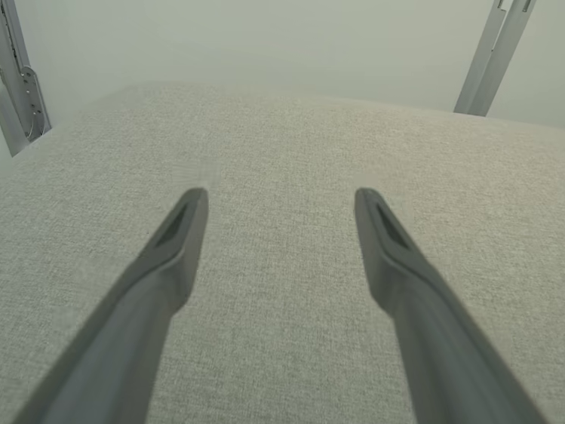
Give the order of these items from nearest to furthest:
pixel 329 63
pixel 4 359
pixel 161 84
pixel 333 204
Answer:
pixel 4 359
pixel 333 204
pixel 161 84
pixel 329 63

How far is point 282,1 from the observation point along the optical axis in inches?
26.49

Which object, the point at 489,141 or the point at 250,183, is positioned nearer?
the point at 250,183

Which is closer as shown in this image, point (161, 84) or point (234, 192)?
point (234, 192)

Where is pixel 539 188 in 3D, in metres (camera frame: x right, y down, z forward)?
(0.233, -0.022, 0.336)

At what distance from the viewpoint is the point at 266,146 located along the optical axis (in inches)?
13.76

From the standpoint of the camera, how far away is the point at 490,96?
30.18 inches

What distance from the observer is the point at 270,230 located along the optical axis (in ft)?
0.87

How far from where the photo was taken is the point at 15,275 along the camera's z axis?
222 mm

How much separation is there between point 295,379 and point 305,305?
0.04 meters

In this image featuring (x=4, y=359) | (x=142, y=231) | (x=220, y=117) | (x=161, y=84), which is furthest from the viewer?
(x=161, y=84)

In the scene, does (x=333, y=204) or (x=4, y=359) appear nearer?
(x=4, y=359)

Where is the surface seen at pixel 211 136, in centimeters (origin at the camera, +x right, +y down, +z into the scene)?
(-7.1, -7.5, 36.0)

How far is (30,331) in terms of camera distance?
0.651 ft

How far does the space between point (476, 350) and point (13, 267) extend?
260mm

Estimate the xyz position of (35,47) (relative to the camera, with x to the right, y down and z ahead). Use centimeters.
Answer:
(-55.5, -36.7, 76.1)

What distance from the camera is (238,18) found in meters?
0.70

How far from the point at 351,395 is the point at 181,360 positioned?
0.09 m

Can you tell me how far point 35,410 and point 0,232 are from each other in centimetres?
25.4

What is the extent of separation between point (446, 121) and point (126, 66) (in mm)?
674

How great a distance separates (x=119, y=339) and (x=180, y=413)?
0.14 meters

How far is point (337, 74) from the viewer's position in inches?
29.76

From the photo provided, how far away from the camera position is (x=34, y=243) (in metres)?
0.24
